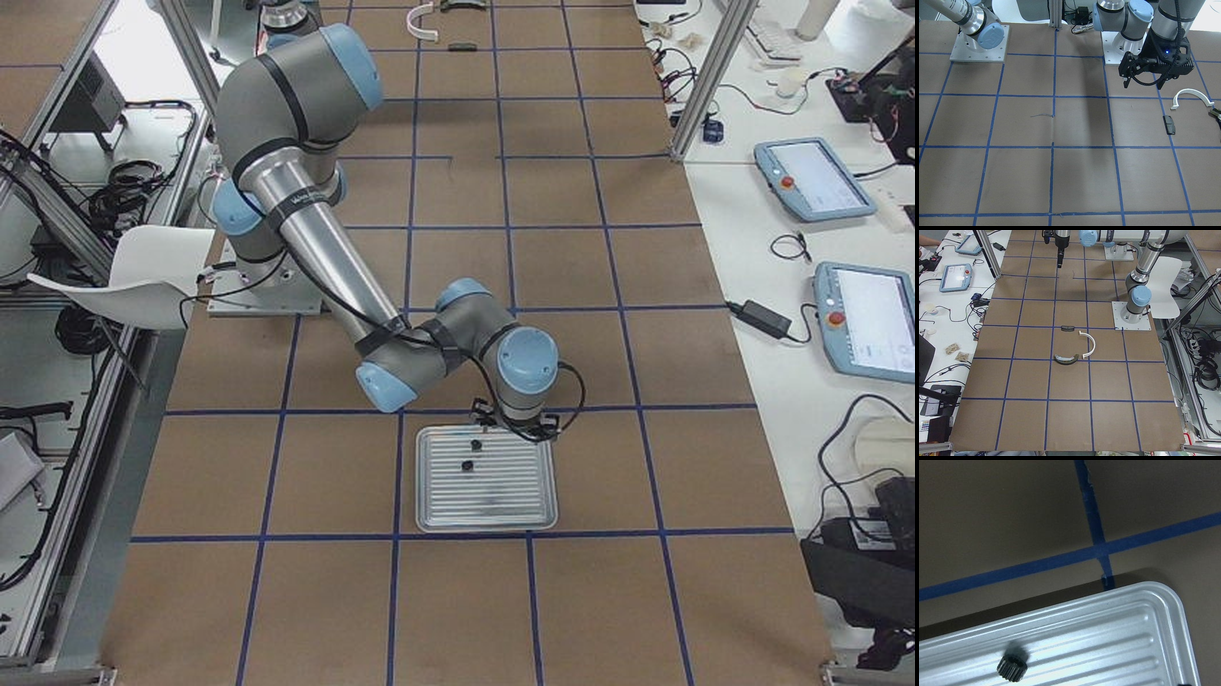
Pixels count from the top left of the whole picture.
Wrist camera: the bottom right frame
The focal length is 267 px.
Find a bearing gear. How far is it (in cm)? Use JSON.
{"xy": [1012, 668], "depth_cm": 21.0}
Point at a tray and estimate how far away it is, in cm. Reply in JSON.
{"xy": [1170, 608], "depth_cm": 21.3}
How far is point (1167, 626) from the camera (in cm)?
21.8
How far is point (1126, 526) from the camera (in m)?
0.215
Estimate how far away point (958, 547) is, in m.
0.215
